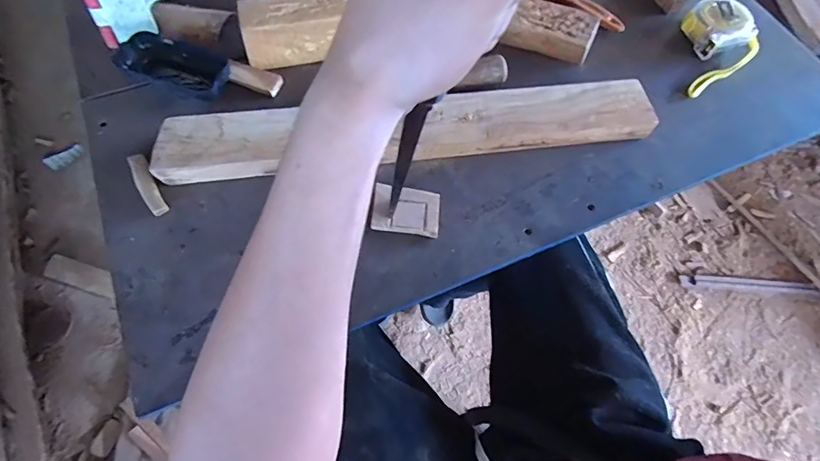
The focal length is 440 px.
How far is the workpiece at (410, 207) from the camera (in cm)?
40.4
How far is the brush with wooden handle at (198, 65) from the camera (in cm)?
45.4
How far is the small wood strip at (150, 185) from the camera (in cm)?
40.3
